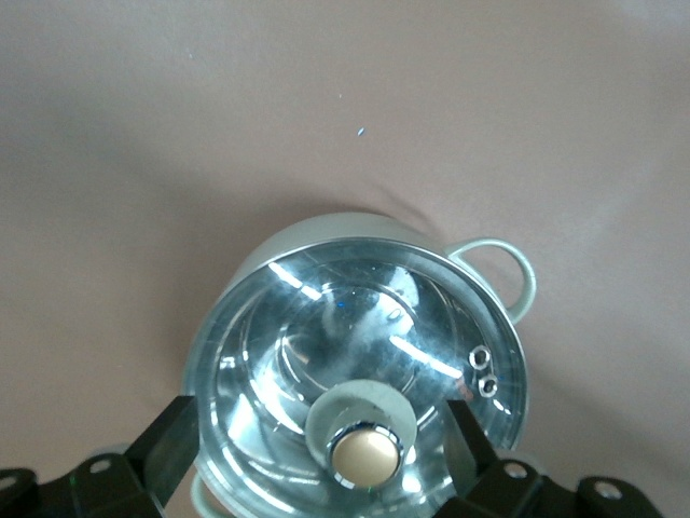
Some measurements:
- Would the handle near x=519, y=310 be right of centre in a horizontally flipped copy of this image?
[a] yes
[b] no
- [b] no
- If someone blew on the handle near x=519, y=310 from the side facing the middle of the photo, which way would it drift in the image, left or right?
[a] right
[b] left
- [a] right
